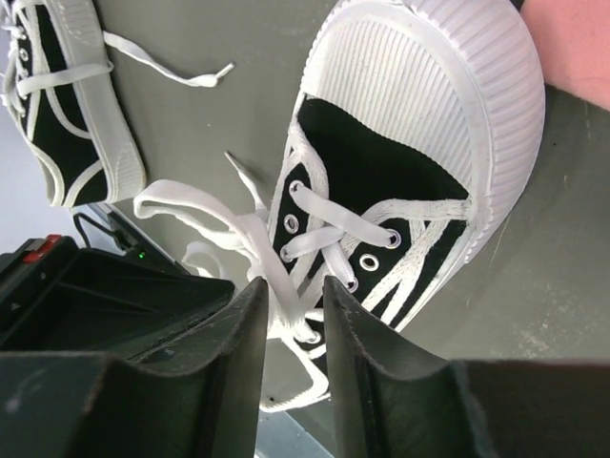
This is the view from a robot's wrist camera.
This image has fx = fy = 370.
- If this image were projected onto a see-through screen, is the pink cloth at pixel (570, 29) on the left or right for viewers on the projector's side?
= right
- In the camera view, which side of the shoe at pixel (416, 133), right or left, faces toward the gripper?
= left
